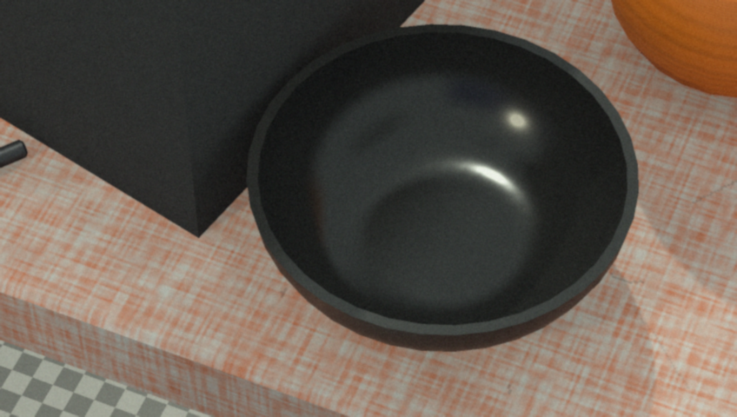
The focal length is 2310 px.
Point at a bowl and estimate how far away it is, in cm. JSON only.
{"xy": [442, 186], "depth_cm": 64.4}
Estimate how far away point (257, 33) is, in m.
0.61
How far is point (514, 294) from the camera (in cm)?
62.2
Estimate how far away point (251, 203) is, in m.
0.60
